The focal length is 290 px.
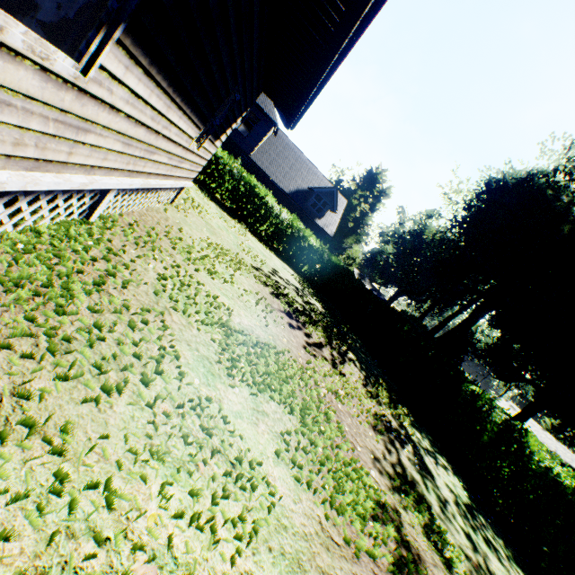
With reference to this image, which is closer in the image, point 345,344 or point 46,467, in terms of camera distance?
point 46,467

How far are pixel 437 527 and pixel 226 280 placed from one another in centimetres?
607

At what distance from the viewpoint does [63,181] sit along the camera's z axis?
2.82 metres

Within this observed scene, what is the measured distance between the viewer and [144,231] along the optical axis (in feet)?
18.8

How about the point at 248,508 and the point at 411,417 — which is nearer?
the point at 248,508

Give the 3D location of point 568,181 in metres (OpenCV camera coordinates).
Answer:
(29.82, -11.21, 30.53)

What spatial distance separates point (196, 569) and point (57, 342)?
2022 millimetres

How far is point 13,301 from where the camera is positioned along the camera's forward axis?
250cm

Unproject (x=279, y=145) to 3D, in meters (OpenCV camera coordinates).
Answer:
(-0.75, -13.85, 28.14)

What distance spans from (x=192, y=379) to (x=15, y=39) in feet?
10.2

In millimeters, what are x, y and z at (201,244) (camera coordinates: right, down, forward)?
(-2390, -1189, 8008)

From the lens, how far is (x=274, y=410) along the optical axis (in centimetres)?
415

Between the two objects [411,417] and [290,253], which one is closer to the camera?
[411,417]

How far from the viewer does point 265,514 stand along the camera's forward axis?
270cm

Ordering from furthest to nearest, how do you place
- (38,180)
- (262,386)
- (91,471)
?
(262,386)
(38,180)
(91,471)

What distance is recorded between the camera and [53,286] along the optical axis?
9.59 feet

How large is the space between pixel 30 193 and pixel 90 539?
121 inches

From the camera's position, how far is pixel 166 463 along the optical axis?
238cm

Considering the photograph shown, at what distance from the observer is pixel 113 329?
9.86 ft

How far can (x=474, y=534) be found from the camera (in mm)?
5723

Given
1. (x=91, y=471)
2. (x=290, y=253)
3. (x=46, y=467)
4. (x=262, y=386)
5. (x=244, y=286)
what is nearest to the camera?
(x=46, y=467)

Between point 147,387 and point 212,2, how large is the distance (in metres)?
4.02

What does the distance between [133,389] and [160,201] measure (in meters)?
6.42
